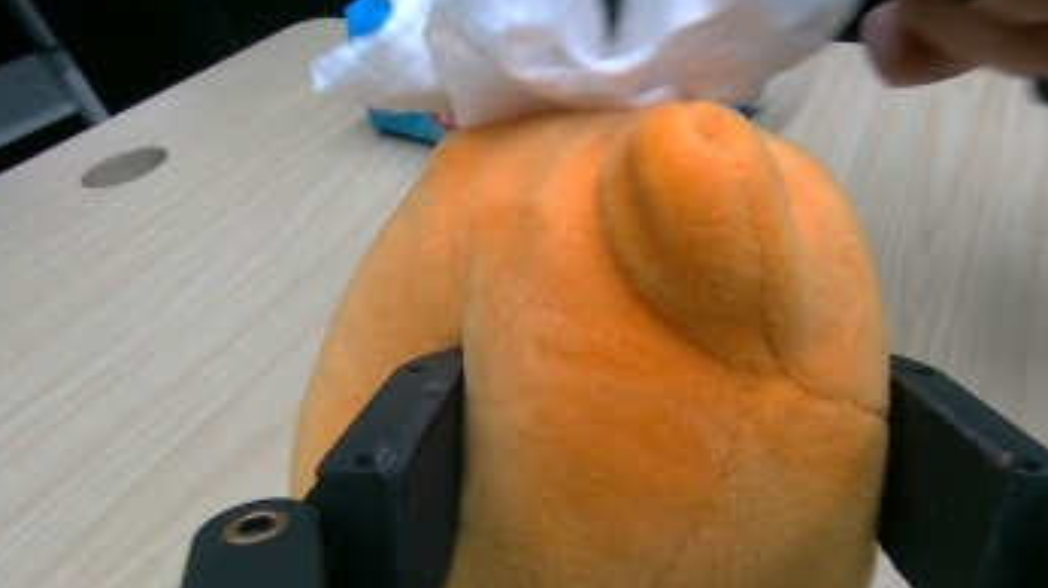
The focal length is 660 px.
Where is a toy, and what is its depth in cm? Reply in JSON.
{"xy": [619, 247], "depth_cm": 7.9}
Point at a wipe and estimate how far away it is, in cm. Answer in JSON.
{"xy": [489, 56], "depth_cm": 10.4}
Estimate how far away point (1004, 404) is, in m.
0.20
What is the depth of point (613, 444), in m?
0.08
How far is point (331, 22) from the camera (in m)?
0.56
